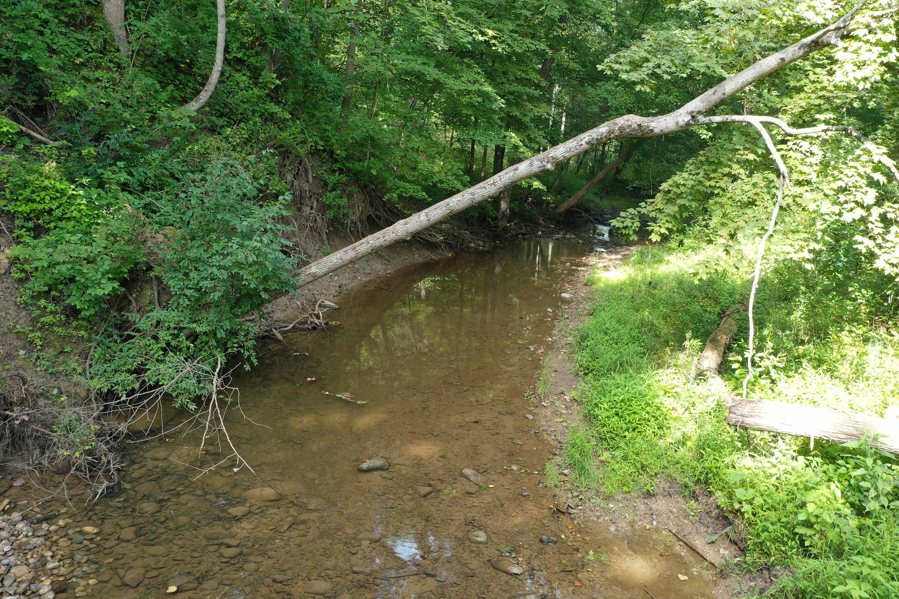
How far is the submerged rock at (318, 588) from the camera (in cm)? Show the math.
Endpoints: (303, 585), (333, 589)
Physical size ≈ 23.6 cm
Size in the image = √((333 − 303)² + (589 − 585)²) = 30 px
Focal length ≈ 450 px
Depth = focal length × physical size / size in the image = 450 × 23.6 / 30 = 354.0 cm
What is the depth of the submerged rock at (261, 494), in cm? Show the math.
Endpoints: (242, 496), (279, 493)
Physical size ≈ 36.8 cm
Size in the image = √((279 − 242)² + (496 − 493)²) = 37 px
Depth = focal length × physical size / size in the image = 450 × 36.8 / 37 = 447.6 cm
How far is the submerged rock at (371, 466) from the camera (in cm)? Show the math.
Endpoints: (357, 469), (389, 465)
Physical size ≈ 34.8 cm
Size in the image = √((389 − 357)² + (469 − 465)²) = 32 px
Depth = focal length × physical size / size in the image = 450 × 34.8 / 32 = 489.4 cm
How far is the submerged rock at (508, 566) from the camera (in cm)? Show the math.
Endpoints: (491, 559), (522, 572)
Physical size ≈ 28.5 cm
Size in the image = √((522 − 491)² + (572 − 559)²) = 34 px
Depth = focal length × physical size / size in the image = 450 × 28.5 / 34 = 377.2 cm
